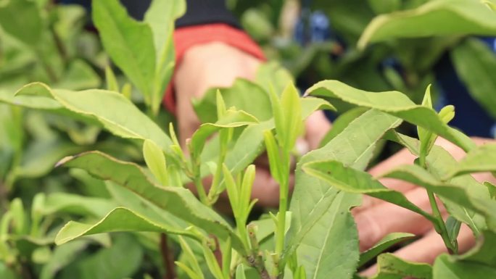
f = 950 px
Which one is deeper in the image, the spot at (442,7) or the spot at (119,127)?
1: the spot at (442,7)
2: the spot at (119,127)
2
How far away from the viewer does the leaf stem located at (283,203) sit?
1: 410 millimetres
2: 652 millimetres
1
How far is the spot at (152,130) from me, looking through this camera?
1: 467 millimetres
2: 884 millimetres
1
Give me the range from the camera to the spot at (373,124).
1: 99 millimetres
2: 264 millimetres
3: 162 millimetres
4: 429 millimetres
4
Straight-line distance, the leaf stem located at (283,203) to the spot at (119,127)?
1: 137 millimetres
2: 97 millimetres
2
